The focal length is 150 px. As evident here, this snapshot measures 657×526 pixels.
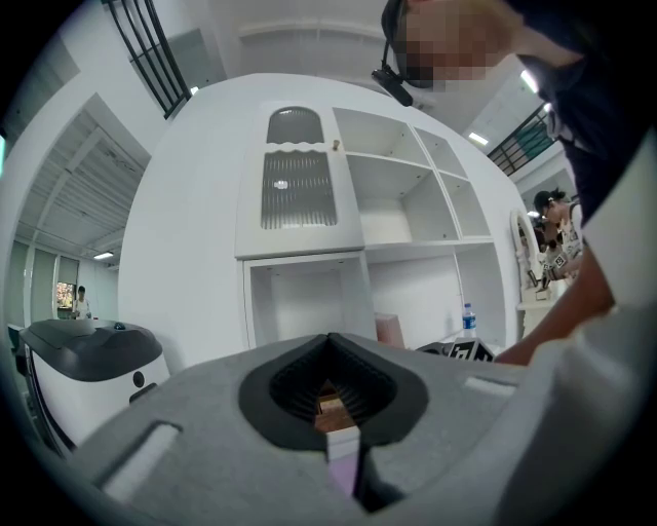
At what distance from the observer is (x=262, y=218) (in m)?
0.33

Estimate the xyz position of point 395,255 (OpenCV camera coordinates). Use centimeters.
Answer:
(22.7, -1.6, 50.1)

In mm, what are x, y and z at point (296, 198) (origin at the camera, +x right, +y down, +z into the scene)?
(-79, -148, 358)

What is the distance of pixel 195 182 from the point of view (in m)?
0.61

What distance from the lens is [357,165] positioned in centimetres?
48.7

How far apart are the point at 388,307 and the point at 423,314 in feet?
0.66

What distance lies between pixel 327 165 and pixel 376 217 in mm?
371

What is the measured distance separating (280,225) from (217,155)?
2.541 feet

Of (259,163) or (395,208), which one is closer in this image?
(259,163)

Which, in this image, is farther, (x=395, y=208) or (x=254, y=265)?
(x=395, y=208)

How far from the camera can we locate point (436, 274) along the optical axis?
0.70 m

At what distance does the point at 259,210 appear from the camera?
0.33 meters

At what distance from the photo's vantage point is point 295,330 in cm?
53.0

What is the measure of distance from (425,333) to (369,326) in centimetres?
51.1

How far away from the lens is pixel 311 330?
0.54 metres

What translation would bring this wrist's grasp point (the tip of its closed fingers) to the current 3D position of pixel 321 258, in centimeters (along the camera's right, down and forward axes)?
(-2.4, -5.7, 23.9)

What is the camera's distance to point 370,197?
2.288 ft

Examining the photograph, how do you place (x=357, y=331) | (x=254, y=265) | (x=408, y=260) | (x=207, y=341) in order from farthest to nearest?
(x=408, y=260) > (x=207, y=341) > (x=357, y=331) > (x=254, y=265)

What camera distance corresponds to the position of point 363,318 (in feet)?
1.21

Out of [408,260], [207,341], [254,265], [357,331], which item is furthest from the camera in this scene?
[408,260]

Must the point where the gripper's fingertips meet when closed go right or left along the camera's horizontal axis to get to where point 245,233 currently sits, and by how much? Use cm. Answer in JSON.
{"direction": "left", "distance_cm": 19.1}

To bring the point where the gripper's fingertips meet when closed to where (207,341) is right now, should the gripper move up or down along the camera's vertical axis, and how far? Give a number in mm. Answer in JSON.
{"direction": "down", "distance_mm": 279}

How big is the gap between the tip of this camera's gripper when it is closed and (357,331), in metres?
0.35

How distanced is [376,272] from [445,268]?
424 mm

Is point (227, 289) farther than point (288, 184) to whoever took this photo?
Yes

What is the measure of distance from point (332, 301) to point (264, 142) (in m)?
0.58

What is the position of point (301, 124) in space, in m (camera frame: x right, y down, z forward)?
(-0.092, -0.455, 0.420)
